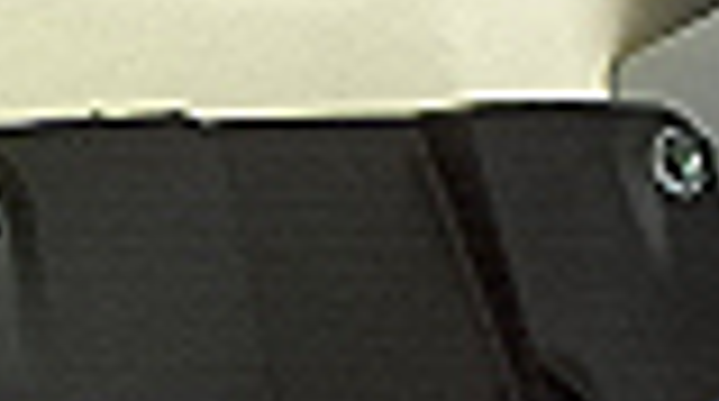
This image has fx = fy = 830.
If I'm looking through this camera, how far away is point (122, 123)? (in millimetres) 494 mm
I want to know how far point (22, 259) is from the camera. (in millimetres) 439 mm
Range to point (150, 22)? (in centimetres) 81.2 cm
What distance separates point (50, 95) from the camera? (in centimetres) 74.3 cm
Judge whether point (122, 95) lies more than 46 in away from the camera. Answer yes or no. no
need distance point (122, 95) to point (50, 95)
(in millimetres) 70 mm
